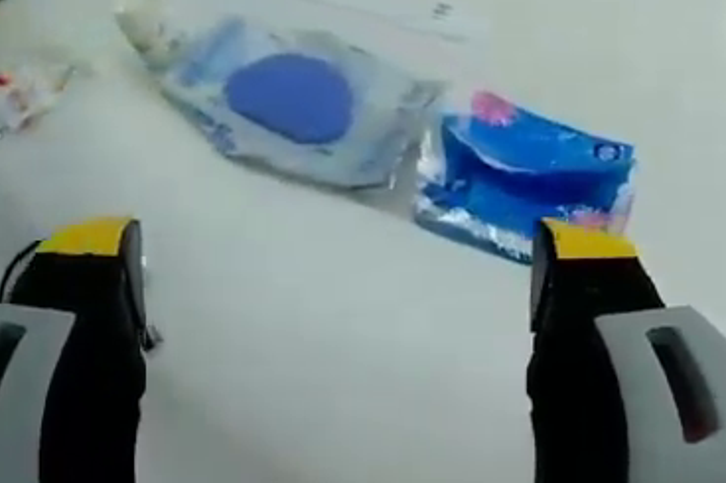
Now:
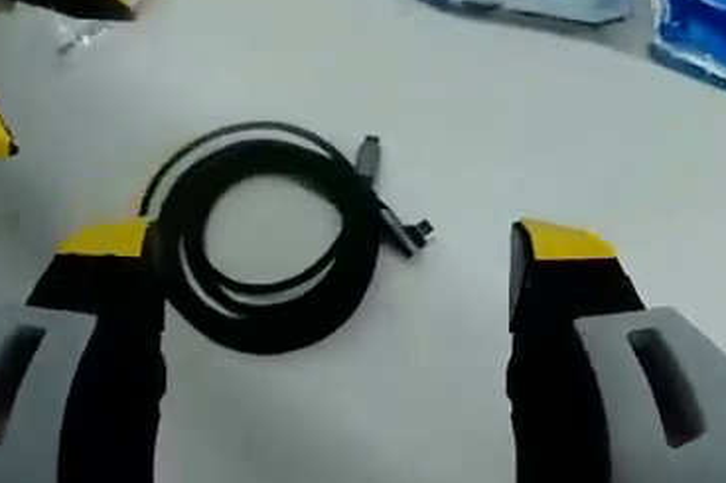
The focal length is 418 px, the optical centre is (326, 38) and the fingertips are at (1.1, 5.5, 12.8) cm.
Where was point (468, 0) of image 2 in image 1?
[245, 155]
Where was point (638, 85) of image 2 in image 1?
[394, 251]
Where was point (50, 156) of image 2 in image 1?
out of view
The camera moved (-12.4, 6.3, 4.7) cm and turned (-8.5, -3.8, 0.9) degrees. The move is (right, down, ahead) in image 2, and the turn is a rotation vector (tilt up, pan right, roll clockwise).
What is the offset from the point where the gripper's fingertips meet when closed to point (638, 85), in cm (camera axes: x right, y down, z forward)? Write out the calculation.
In image 1: (394, 251)
Lens distortion: too large to triangulate
Estimated depth: about 18.5 cm
Right of the camera: about 17.4 cm
Down from the camera: about 2.6 cm
Offset = (right, down, depth) - fingertips = (17.4, 2.6, 18.5) - (1.1, 5.5, 12.8) = (16.3, -2.9, 5.7) cm
Between the fingers? no
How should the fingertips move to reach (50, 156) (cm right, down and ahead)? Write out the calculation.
In image 1: out of view, so can't triangulate
Estimated depth: about 22.9 cm
Right of the camera: about -18.6 cm
Down from the camera: about 8.0 cm
Offset = (right, down, depth) - fingertips = (-18.6, 8.0, 22.9) - (1.1, 5.5, 12.8) = (-19.7, 2.5, 10.1) cm
Between the fingers? no
